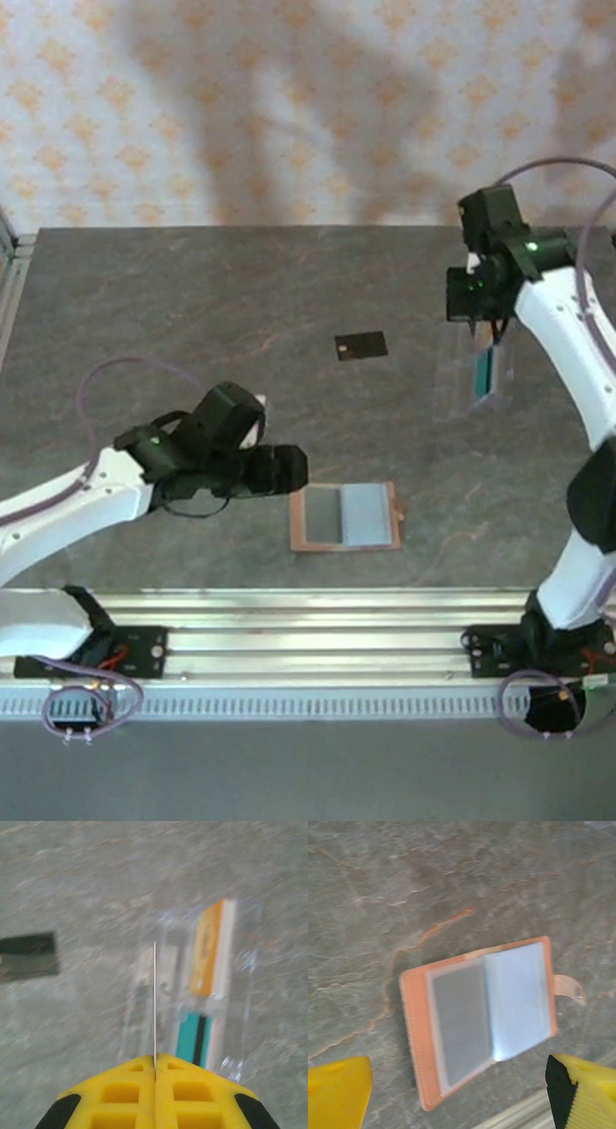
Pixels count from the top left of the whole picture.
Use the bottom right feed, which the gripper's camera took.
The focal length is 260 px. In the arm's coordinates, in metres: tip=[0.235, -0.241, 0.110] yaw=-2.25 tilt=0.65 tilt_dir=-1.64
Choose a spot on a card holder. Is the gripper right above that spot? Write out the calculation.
Card holder: pixel (477, 1025)
Spot straight below the gripper: (383, 1012)
Gap right in the image ≈ 0.070 m
Gap up in the image ≈ -0.018 m
Image right, in the arm's axes = (cos(yaw), sin(yaw)) = (cos(-2.25), sin(-2.25)) = (-0.628, -0.778)
Image up, in the arm's axes = (-sin(yaw), cos(yaw)) = (0.778, -0.628)
Move = gap right · image right + gap up · image up = 0.070 · (-0.628, -0.778) + (-0.018) · (0.778, -0.628) = (-0.058, -0.043) m
Target = tip + move = (0.235, -0.241) + (-0.058, -0.043) = (0.177, -0.284) m
Length of the move = √((-0.058)² + (-0.043)²) = 0.072 m
Lined up (within 0.02 m)? 0.072 ≥ 0.02, so no
